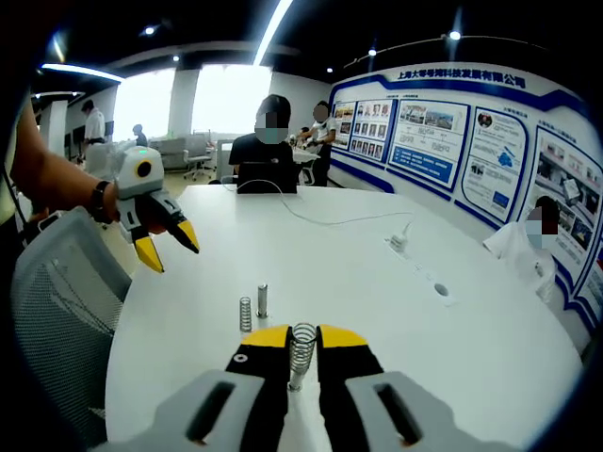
The surface at column 334, row 147 and the held spring near column 302, row 345 are 456.3 centimeters apart.
Seen from the camera, the held spring near column 302, row 345 lies at a depth of 11.2 centimeters.
The z-distance from the camera to the surface at column 204, row 180 is 339.3 centimeters.
The distance from the camera to the surface at column 295, row 165 is 68.2 centimeters.
